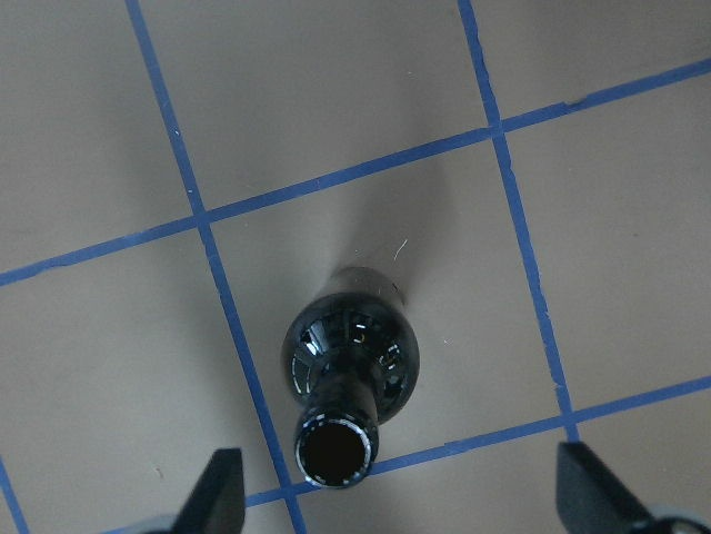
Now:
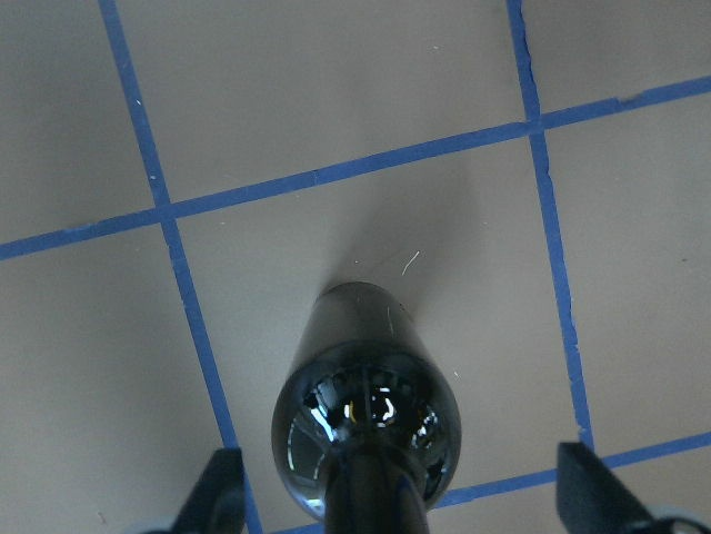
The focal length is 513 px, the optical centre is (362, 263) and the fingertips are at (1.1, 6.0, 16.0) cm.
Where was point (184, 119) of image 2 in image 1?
[213, 143]
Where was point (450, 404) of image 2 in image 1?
[411, 343]
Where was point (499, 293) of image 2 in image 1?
[476, 271]
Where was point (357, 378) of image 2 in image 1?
[339, 318]
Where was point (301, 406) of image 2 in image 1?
[299, 343]
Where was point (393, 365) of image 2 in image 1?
[369, 311]
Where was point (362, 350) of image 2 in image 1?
[344, 301]
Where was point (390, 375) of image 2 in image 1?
[366, 317]
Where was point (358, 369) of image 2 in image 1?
[340, 312]
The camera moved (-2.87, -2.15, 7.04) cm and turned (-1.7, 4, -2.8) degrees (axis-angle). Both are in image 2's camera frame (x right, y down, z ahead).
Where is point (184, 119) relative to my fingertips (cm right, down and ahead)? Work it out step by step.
Same point in image 1: (213, 143)
Lens distortion: small
With the camera's turn undone = (213, 143) rotated by (1.7, -4, 2.8) degrees = (179, 116)
Disparity in x = 179 - 184 = -5 px, too small to triangulate
Depth by eye ≈ 31.9 cm
Right of the camera = (x - centre x) × depth / focal length = (184 - 362) × 31.9 / 513 = -11.1 cm
Down from the camera = (y - centre y) × depth / focal length = (119 - 263) × 31.9 / 513 = -9.0 cm
From the fingertips = (right, down, depth) - fingertips = (-11.1, -9.0, 31.9) - (1.1, 6.0, 16.0) = (-12.2, -15.0, 15.9) cm
If I closed now, would that point be between the fingertips? no
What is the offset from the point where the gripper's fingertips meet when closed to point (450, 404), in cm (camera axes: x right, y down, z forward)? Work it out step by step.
Same point in image 1: (411, 343)
Lens distortion: small
With the camera's turn undone = (411, 343) rotated by (1.7, -4, 2.8) degrees = (371, 329)
Disparity in x = 371 - 450 = -79 px
Pixels from centre = 371 - 362 = 9 px
Depth = (focal length × move right - pixels from centre × move ahead) / disparity = (513 × (-2.87) - 9 × 7.04) / (-79) = (-1472.31 - 63.36) / (-79) = -1535.67 / (-79) = 19.4 cm
Right of the camera = (x - centre x) × depth / focal length = (450 - 362) × 19.4 / 513 = 3.3 cm
Down from the camera = (y - centre y) × depth / focal length = (404 - 263) × 19.4 / 513 = 5.3 cm
From the fingertips = (right, down, depth) - fingertips = (3.3, 5.3, 19.4) - (1.1, 6.0, 16.0) = (2.2, -0.7, 3.4) cm
If I closed now, would that point be between the fingertips? no
